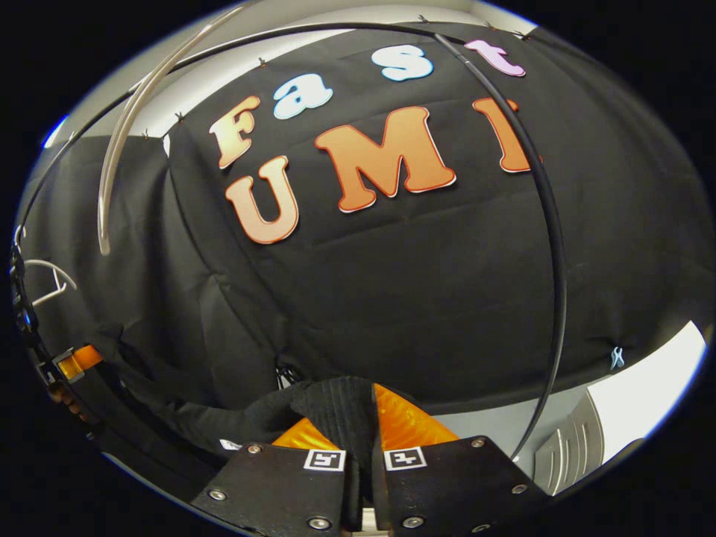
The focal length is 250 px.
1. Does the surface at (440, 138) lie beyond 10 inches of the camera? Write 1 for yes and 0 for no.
1
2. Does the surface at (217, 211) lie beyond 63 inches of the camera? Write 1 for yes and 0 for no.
0
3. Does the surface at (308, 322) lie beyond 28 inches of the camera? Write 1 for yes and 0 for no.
1
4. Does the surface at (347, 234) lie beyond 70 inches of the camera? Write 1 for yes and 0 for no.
0
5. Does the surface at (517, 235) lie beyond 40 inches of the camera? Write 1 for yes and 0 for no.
0
